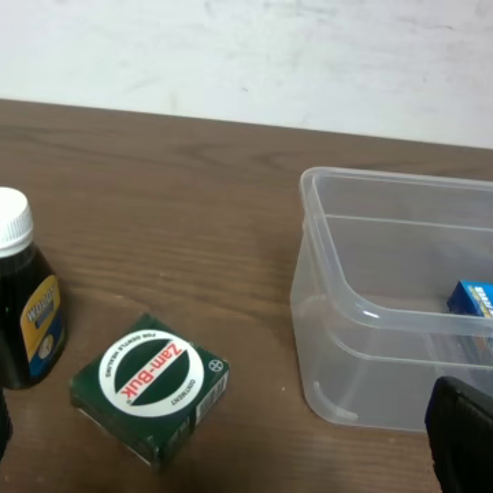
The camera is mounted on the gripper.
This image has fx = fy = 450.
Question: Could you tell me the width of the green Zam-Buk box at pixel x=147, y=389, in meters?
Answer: Just about 0.063 m.

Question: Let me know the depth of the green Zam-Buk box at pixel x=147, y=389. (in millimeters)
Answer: Approximately 231 mm.

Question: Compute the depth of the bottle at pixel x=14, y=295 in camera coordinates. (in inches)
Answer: Around 8.5 in.

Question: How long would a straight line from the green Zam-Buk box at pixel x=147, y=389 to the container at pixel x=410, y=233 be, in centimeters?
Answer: Somewhere around 20.7 cm.

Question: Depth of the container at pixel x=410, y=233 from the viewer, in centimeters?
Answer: It's roughly 31.0 cm from the lens.

